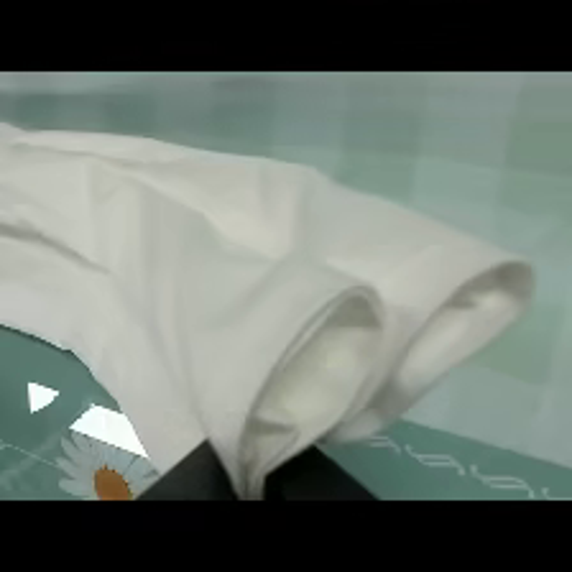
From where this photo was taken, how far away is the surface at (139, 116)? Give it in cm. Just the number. 35.2
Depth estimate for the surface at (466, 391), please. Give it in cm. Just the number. 30.2
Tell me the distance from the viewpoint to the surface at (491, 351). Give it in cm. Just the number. 28.9
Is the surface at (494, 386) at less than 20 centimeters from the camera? No.
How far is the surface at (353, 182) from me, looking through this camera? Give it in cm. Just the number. 29.9
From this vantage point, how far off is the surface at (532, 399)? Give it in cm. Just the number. 28.6
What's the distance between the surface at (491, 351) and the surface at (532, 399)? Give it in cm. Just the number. 3.0
